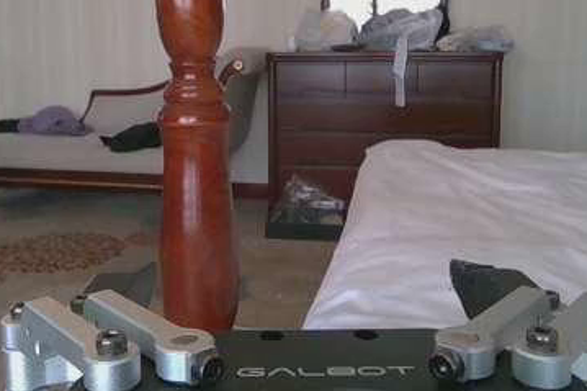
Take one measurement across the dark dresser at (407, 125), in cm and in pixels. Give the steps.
Actual span: about 114.0 cm
Edges: (271, 127), (500, 124)
Span in the image = sqrt((500 - 271)^2 + (127 - 124)^2) = 229 px
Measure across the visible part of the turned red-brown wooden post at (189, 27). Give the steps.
Actual span: about 6.9 cm
Edges: (161, 29), (222, 26)
Span in the image = sqrt((222 - 161)^2 + (29 - 26)^2) = 61 px
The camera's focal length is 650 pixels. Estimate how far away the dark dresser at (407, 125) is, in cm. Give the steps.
Distance = focal length * actual span / span in the image = 650 * 114.0 / 229 = 323.6 cm
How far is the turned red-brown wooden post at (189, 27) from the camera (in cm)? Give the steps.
Distance = focal length * actual span / span in the image = 650 * 6.9 / 61 = 73.5 cm
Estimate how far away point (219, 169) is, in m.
0.76
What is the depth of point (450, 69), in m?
3.16
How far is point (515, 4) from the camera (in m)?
3.54
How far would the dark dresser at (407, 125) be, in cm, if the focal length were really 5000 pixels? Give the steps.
Distance = focal length * actual span / span in the image = 5000 * 114.0 / 229 = 2489.1 cm
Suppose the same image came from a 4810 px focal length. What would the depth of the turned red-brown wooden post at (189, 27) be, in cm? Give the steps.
Distance = focal length * actual span / span in the image = 4810 * 6.9 / 61 = 544.1 cm
